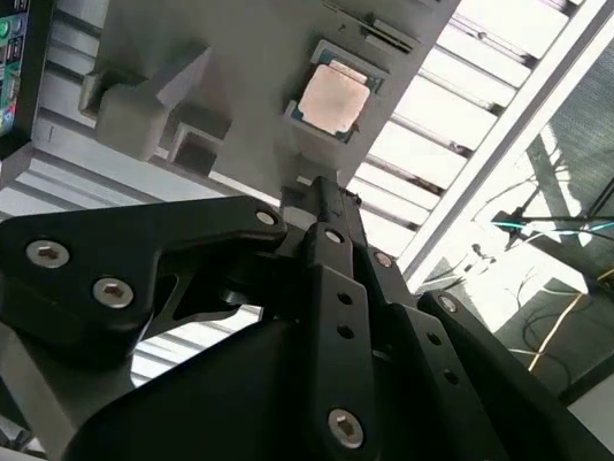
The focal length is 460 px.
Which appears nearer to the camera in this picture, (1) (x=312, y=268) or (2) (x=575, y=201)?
(1) (x=312, y=268)

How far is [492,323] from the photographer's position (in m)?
1.59

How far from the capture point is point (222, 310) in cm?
11.2

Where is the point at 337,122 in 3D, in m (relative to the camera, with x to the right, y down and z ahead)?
(0.023, -0.080, 0.339)

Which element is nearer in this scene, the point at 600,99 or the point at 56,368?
the point at 56,368

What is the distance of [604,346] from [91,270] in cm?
194.6

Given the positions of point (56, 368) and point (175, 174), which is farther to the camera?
point (175, 174)

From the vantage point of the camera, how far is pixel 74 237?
0.263 feet

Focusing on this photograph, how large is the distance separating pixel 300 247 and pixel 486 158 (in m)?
0.30

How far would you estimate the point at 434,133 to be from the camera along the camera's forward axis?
1.199 ft

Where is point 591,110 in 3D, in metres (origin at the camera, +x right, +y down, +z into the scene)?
(0.744, -0.313, 1.189)

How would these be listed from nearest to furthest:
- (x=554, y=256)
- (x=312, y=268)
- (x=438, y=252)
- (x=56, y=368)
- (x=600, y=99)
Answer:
(x=56, y=368) → (x=312, y=268) → (x=438, y=252) → (x=600, y=99) → (x=554, y=256)

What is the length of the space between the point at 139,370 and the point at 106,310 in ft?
1.66

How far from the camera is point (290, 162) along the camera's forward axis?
373 mm

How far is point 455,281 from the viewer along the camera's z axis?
1492 mm

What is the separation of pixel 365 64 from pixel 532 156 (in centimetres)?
111.2

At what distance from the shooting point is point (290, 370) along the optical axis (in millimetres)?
80

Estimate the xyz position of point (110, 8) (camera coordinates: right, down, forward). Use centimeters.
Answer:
(-13.8, -15.7, 31.4)

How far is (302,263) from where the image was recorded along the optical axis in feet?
0.37

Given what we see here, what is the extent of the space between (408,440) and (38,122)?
39.3 centimetres

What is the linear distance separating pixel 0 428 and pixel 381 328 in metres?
2.31

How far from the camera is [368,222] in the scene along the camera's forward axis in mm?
409

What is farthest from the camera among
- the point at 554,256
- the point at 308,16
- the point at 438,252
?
the point at 554,256
